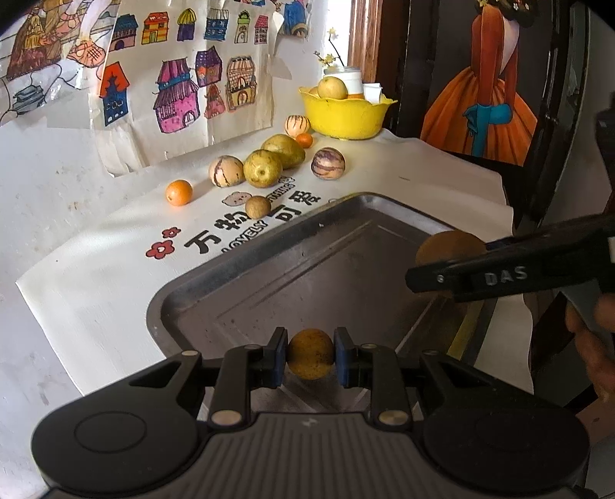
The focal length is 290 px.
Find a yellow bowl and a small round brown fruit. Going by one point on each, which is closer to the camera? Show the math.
Yellow bowl: at (346, 119), depth ≈ 51.1 cm
Small round brown fruit: at (310, 353), depth ≈ 13.1 cm
Compare the depths: 13.1 < 51.1
Closer: small round brown fruit
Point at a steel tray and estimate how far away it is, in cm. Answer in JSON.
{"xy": [308, 269], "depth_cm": 25.3}
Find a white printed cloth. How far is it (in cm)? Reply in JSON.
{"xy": [115, 276], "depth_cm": 23.0}
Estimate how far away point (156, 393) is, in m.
0.064
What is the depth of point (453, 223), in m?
0.340
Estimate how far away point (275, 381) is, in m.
0.105
